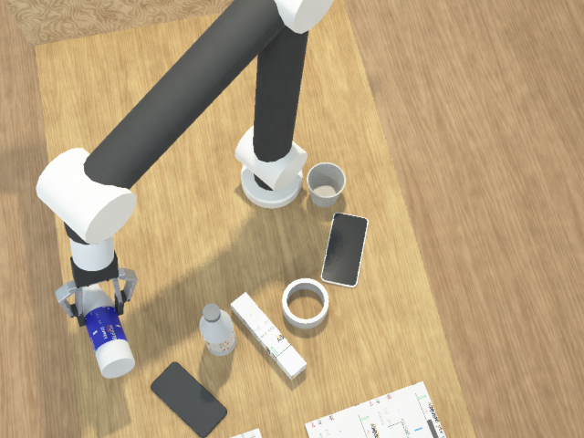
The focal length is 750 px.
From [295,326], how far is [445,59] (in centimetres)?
165.6

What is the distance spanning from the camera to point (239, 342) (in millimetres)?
1516

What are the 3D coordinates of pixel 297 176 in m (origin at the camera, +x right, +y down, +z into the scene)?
(0.011, -0.091, 1.615)

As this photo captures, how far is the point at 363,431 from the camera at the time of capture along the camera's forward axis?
1.444 meters

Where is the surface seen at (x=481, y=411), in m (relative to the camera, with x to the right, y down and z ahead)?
(0.595, 0.603, 2.371)

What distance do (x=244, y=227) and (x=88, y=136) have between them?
1.357ft

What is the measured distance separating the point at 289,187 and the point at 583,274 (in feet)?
4.539

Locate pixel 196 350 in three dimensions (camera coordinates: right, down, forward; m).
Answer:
(-0.191, 0.264, 1.509)

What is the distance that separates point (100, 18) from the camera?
173.2 centimetres

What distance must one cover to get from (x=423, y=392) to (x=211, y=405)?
16.31 inches

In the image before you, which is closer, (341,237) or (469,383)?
(341,237)

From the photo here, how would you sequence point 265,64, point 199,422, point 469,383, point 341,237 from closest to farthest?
point 265,64
point 199,422
point 341,237
point 469,383

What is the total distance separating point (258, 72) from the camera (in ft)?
4.123

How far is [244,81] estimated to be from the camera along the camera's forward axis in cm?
174.0

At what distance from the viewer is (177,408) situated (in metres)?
1.459

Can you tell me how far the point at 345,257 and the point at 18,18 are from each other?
89.3 centimetres

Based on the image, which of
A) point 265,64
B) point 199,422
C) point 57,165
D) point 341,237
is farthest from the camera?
point 341,237

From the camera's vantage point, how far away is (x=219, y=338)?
1.375m

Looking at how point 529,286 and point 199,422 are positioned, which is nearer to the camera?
point 199,422

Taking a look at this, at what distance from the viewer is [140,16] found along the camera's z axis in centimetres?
175.8

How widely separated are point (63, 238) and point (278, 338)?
51.0cm

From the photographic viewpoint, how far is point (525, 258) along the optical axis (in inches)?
100.75
